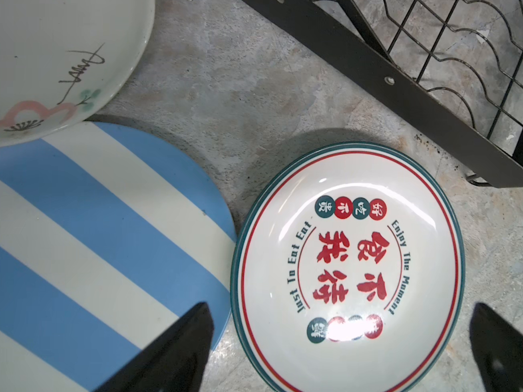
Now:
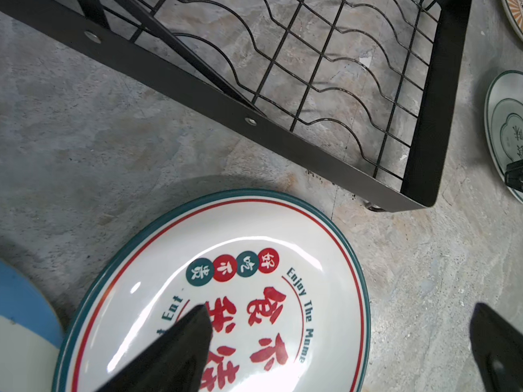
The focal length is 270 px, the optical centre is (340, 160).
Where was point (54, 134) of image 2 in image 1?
[230, 77]
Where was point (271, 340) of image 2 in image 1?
[374, 277]
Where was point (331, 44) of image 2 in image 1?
[454, 15]
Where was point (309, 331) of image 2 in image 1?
[406, 278]
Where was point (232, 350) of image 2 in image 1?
[344, 276]
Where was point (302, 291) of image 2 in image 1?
[403, 242]
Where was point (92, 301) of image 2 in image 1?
[256, 211]
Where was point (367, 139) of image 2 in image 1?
[476, 114]
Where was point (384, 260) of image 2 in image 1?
[478, 233]
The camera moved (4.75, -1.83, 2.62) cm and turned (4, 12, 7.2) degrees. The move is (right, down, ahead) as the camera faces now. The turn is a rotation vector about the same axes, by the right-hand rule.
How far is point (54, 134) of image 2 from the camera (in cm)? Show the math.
Same point in image 1: (230, 77)
Lens distortion: small, but non-square pixels can throw off triangulation
Estimated depth ≈ 18.1 cm
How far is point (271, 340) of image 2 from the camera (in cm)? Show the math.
Same point in image 1: (374, 277)
Lens distortion: small, but non-square pixels can throw off triangulation
Estimated depth ≈ 20.9 cm
